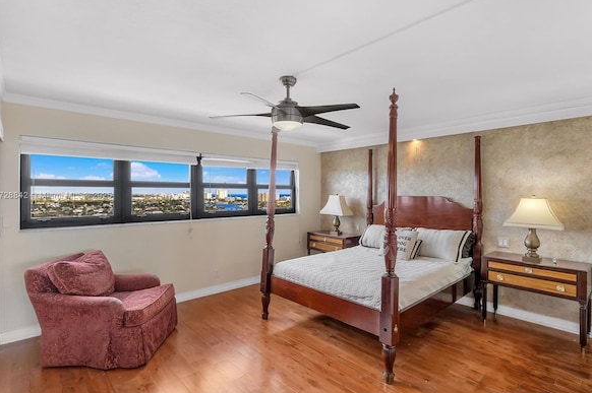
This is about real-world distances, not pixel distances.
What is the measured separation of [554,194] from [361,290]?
8.12ft

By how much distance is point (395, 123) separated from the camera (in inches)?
99.3

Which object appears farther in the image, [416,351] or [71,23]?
[416,351]

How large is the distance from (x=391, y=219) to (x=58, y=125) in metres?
3.49

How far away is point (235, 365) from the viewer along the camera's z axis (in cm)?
264

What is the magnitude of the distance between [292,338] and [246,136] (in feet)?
9.73

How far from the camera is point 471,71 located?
7.89ft

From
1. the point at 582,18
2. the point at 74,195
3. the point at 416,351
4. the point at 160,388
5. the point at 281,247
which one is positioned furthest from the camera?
the point at 281,247

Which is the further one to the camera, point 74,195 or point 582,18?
point 74,195

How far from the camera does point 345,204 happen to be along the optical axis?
202 inches

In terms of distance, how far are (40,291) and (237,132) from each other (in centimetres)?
294

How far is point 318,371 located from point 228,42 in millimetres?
2546

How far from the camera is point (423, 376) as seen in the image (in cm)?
243

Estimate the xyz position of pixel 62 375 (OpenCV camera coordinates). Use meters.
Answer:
(-1.83, 1.41, 2.52)

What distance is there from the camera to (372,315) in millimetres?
2525

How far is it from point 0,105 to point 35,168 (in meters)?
0.69

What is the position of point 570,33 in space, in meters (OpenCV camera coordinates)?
(1.65, -0.98, 1.81)

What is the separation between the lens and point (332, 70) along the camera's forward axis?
2425mm

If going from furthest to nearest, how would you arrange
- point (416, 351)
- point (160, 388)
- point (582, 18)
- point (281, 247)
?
point (281, 247), point (416, 351), point (160, 388), point (582, 18)

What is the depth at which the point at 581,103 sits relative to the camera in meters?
3.03

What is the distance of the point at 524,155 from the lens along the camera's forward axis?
348 centimetres

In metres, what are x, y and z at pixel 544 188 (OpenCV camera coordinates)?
(2.75, -0.09, 3.34)

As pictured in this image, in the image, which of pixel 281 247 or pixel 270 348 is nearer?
pixel 270 348
